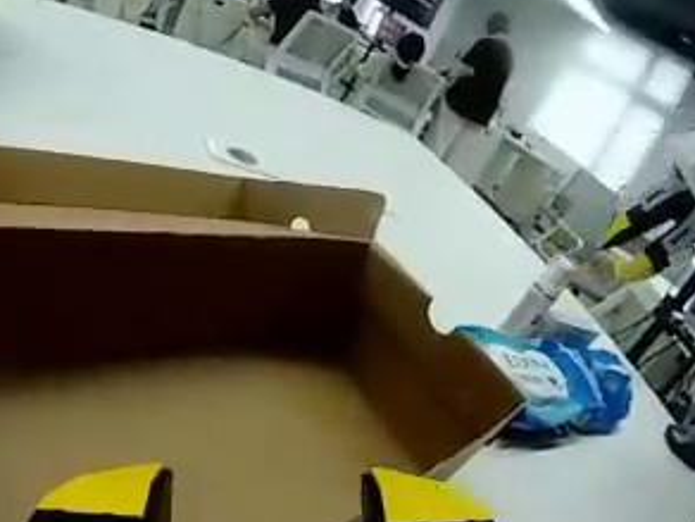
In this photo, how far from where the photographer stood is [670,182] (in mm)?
459

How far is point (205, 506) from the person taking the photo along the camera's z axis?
217 mm

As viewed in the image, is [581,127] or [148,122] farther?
[581,127]

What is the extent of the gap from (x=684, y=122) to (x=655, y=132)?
0.31 meters

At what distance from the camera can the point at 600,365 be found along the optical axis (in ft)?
1.72

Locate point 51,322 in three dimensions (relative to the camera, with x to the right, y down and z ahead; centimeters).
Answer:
(-14.9, 3.4, 22.2)

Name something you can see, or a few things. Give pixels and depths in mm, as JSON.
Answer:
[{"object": "shoe box", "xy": [174, 382], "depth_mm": 270}]

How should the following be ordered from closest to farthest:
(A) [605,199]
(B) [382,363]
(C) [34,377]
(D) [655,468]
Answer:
(C) [34,377] < (B) [382,363] < (D) [655,468] < (A) [605,199]

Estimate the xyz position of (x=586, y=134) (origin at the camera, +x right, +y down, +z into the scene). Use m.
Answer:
(2.342, -1.161, 4.338)

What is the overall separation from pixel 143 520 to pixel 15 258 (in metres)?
0.16

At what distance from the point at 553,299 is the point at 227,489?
414 mm

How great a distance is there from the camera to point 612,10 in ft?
13.62

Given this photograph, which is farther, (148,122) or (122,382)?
(148,122)

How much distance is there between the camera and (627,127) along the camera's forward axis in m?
4.07

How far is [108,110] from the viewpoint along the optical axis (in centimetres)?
51.7

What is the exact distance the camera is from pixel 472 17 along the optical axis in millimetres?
5205

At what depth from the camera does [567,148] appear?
445.7 centimetres

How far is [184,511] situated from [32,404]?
0.300ft
